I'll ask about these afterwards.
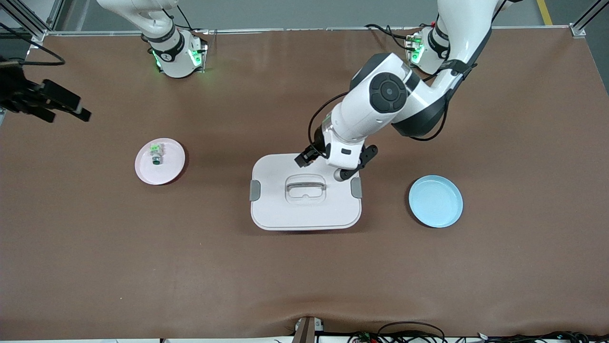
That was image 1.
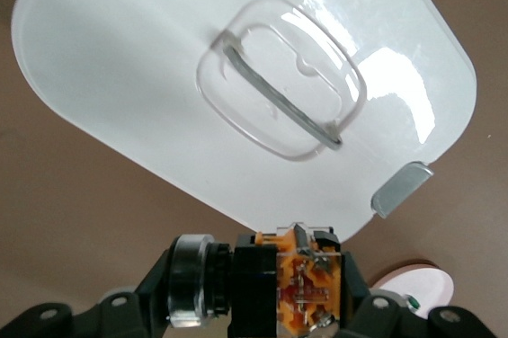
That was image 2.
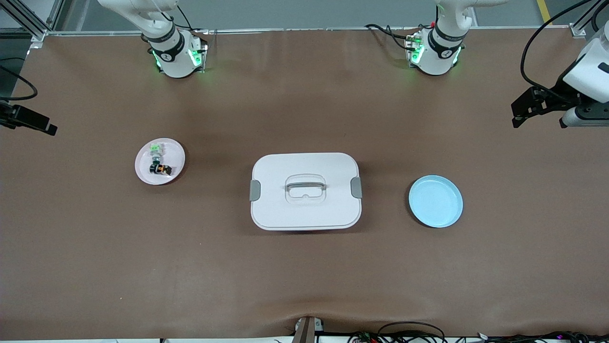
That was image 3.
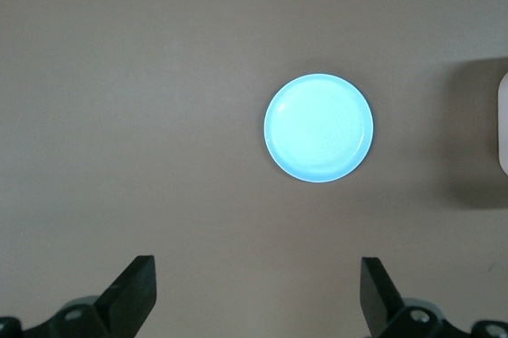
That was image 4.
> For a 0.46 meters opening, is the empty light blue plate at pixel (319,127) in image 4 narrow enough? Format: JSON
{"answer": true}
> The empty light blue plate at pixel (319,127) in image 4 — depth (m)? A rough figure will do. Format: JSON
{"answer_m": 0.61}
